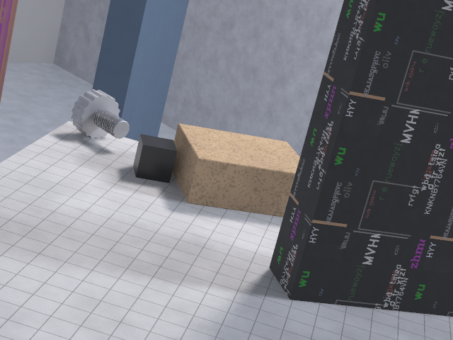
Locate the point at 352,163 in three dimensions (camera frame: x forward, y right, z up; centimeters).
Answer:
(70.5, 9.3, 0.4)

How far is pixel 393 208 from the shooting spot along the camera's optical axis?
2.389ft

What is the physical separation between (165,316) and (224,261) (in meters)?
0.126

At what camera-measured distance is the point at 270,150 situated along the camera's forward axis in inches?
37.26

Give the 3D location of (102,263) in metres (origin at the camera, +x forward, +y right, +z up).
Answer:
(0.715, -0.092, -0.070)

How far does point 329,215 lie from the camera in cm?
71.6

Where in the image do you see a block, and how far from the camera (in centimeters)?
(154, 159), 91.0 centimeters

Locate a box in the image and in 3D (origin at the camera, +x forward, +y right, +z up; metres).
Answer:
[233,170], at (0.879, 0.007, 0.000)

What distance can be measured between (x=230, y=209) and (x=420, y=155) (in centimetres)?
23.0

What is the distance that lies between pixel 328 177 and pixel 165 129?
137.80 inches

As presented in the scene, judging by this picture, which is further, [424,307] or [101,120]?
[101,120]

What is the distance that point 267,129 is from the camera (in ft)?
12.599

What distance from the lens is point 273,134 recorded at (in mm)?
3818

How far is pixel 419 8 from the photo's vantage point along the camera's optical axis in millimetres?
674

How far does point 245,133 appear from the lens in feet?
12.868

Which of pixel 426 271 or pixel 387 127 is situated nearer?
pixel 387 127

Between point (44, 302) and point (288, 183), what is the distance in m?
0.324

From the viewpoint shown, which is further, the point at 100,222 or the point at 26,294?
the point at 100,222

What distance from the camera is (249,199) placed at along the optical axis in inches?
35.14
